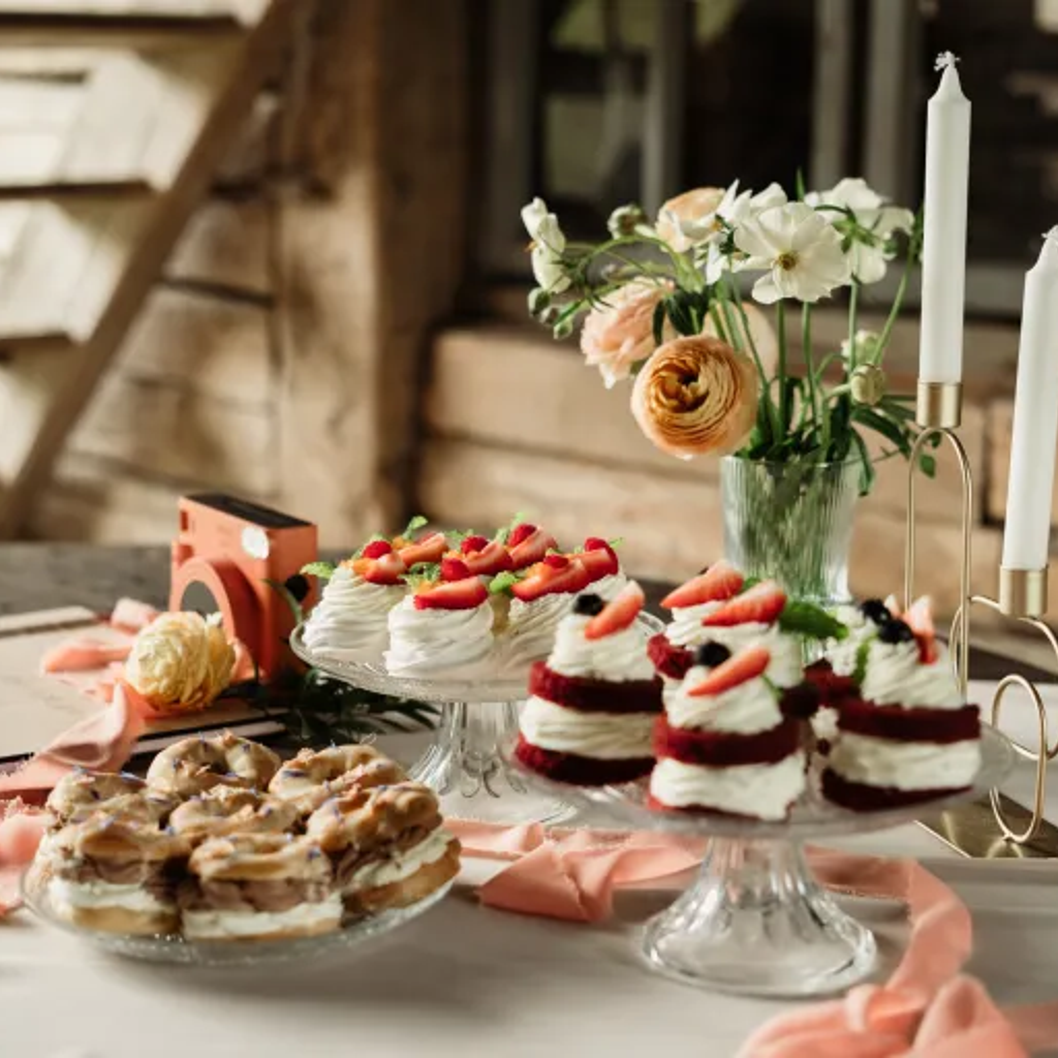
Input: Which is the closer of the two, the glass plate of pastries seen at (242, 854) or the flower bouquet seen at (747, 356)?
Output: the glass plate of pastries
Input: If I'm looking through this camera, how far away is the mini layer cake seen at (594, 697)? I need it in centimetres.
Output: 141cm
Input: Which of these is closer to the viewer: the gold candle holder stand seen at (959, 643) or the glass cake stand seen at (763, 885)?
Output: the glass cake stand
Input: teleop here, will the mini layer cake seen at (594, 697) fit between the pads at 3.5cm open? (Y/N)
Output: N
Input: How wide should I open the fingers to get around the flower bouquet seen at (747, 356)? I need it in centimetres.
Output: 18cm
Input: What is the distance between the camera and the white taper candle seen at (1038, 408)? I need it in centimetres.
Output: 152cm
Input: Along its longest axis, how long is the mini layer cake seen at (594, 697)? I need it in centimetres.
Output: 10cm
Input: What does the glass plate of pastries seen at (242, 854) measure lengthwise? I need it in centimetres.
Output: 20cm
